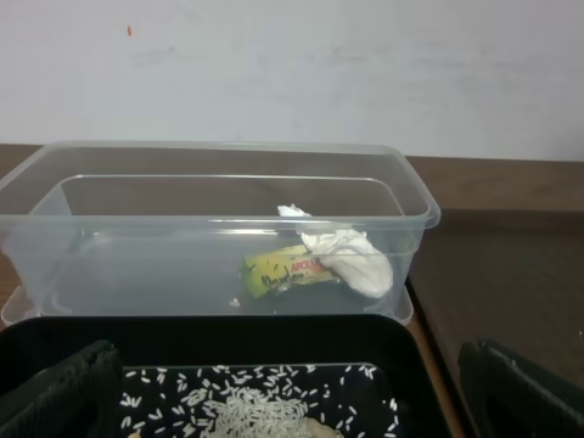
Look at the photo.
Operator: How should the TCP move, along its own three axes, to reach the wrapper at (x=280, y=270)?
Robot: left 0.6cm; down 8.7cm; forward 17.1cm
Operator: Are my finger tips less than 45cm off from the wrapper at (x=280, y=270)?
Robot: yes
